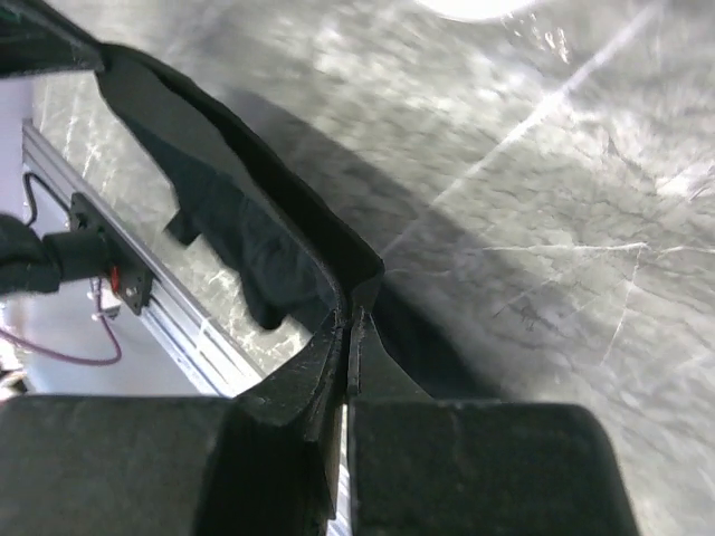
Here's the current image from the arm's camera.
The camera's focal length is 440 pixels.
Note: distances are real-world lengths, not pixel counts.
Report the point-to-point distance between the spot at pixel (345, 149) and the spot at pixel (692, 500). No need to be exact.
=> 28 centimeters
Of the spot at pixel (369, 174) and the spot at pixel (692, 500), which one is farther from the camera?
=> the spot at pixel (369, 174)
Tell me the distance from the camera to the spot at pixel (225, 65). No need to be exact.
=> 37 centimeters
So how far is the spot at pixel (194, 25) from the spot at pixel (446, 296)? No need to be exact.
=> 32 centimeters
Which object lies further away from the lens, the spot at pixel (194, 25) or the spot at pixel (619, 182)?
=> the spot at pixel (194, 25)
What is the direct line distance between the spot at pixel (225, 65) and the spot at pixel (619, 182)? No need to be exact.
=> 31 centimeters
